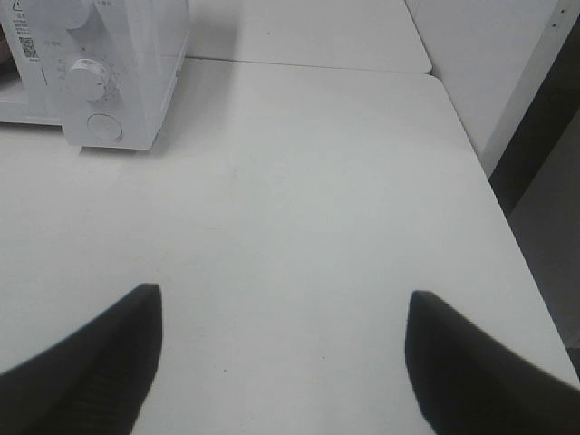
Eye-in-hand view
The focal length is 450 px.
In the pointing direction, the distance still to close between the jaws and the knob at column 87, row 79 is 0.35 meters.
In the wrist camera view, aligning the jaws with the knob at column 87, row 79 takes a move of 0.19 meters to the left and 0.03 meters up.
